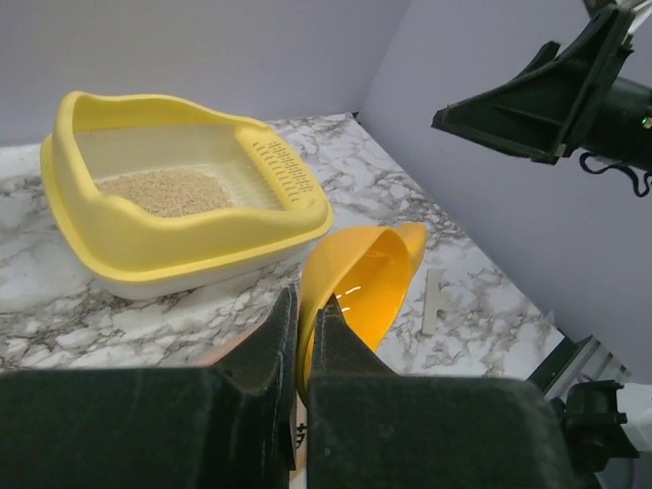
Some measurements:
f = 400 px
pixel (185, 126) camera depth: 63.0 cm
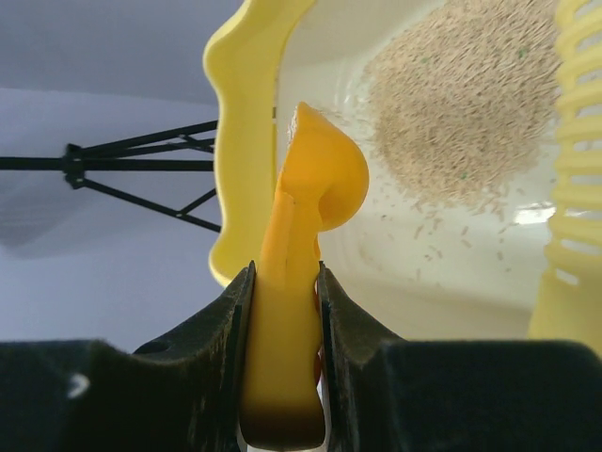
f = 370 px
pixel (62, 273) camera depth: 69.1 cm
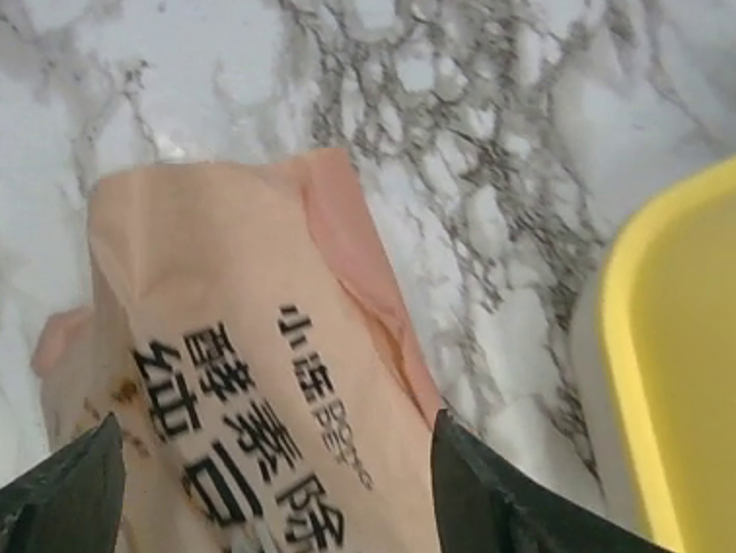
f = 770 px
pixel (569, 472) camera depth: 40.6 cm
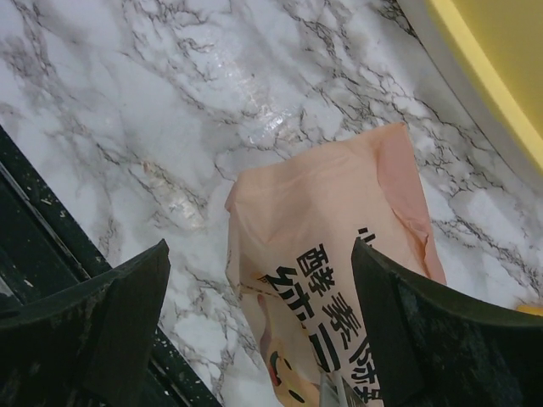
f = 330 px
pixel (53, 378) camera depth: 6.8 cm
